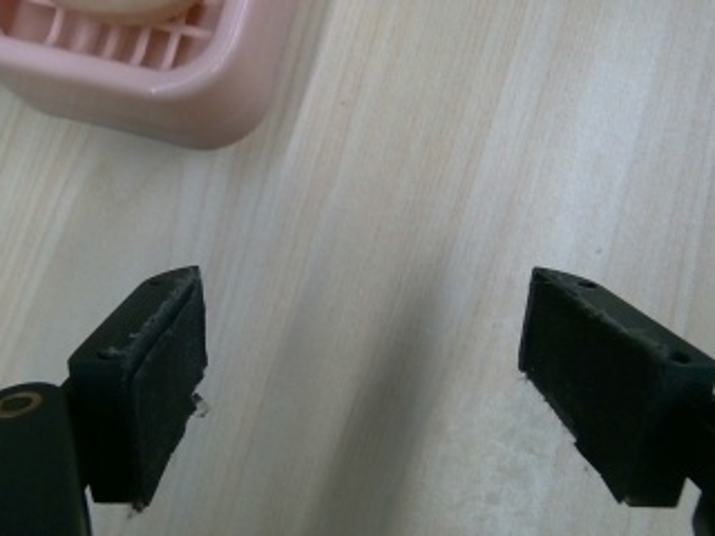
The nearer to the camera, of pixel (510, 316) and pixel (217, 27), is pixel (217, 27).
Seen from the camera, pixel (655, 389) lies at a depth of 69 mm.
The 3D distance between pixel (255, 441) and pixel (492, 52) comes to 135 mm.
